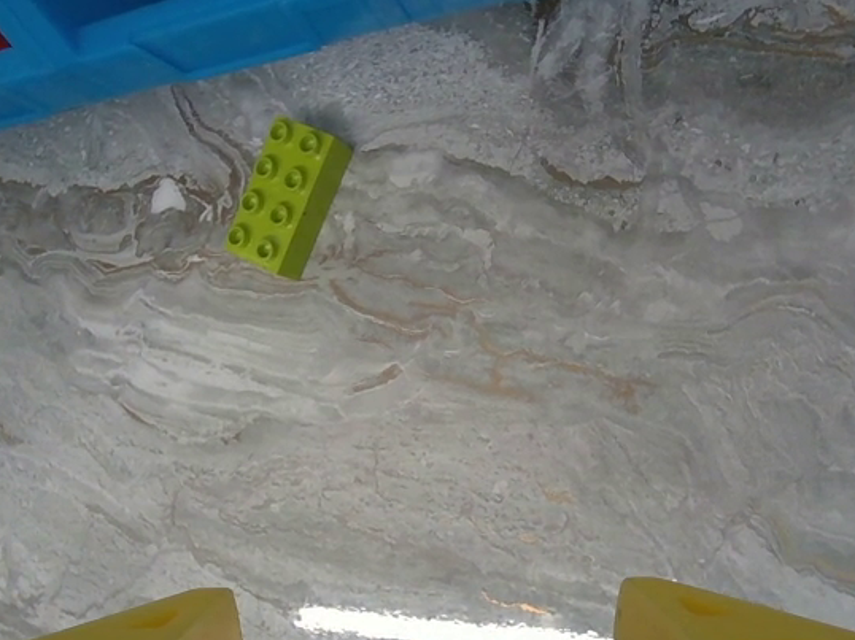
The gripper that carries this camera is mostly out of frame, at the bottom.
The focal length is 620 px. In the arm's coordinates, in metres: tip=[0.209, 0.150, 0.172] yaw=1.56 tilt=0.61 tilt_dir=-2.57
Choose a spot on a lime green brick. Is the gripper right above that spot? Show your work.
Lime green brick: pixel (302, 162)
Where the gripper would land: (573, 487)
Error right in the picture ≈ -0.105 m
Error up in the picture ≈ 0.139 m
Picture right, in the arm's axes = (cos(yaw), sin(yaw)) = (cos(1.56), sin(1.56)) = (0.011, 1.000)
Picture up, in the arm's axes = (-sin(yaw), cos(yaw)) = (-1.000, 0.011)
Move = error right × picture right + error up × picture up = -0.105 × (0.011, 1.000) + 0.139 × (-1.000, 0.011) = (-0.140, -0.103) m
New position = tip + move = (0.209, 0.150) + (-0.140, -0.103) = (0.069, 0.047) m
Distance to move = √((-0.140)² + (-0.103)²) = 0.174 m
Lined up (within 0.02 m)? 0.174 ≥ 0.02, so no
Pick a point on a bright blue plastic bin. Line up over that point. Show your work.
Bright blue plastic bin: pixel (80, 51)
Where the gripper would land: (573, 487)
Error right in the picture ≈ -0.187 m
Error up in the picture ≈ 0.186 m
Picture right, in the arm's axes = (cos(yaw), sin(yaw)) = (cos(1.56), sin(1.56)) = (0.011, 1.000)
Picture up, in the arm's axes = (-sin(yaw), cos(yaw)) = (-1.000, 0.011)
Move = error right × picture right + error up × picture up = -0.187 × (0.011, 1.000) + 0.186 × (-1.000, 0.011) = (-0.188, -0.185) m
New position = tip + move = (0.209, 0.150) + (-0.188, -0.185) = (0.021, -0.035) m
Distance to move = √((-0.188)² + (-0.185)²) = 0.264 m
Already lined up (within 0.02 m)? 0.264 ≥ 0.02, so no
